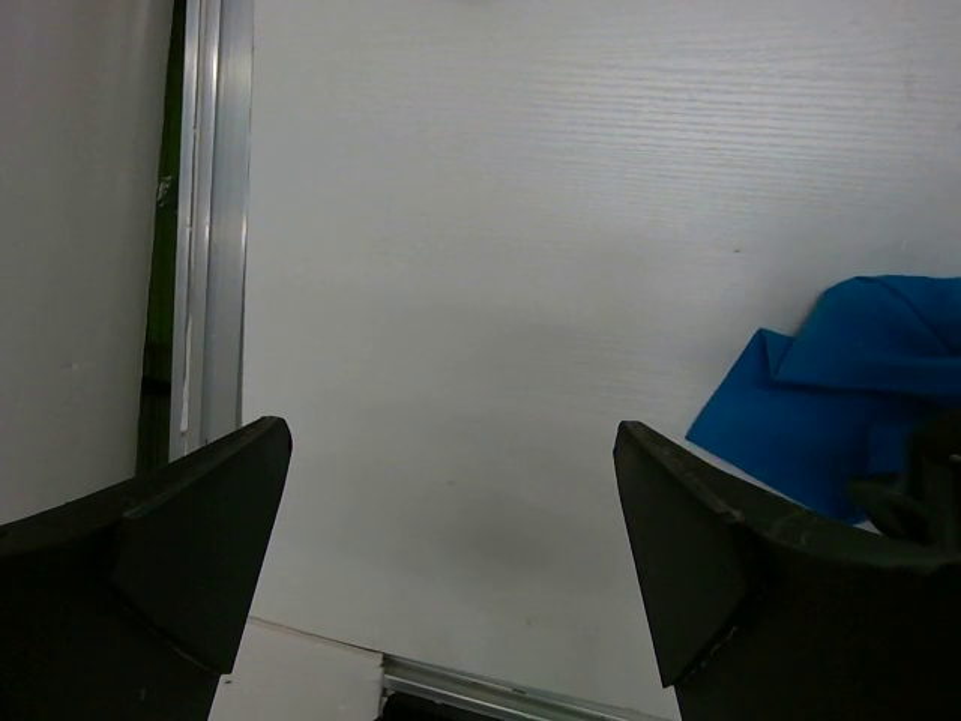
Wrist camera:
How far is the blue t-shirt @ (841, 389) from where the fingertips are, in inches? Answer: 10.5
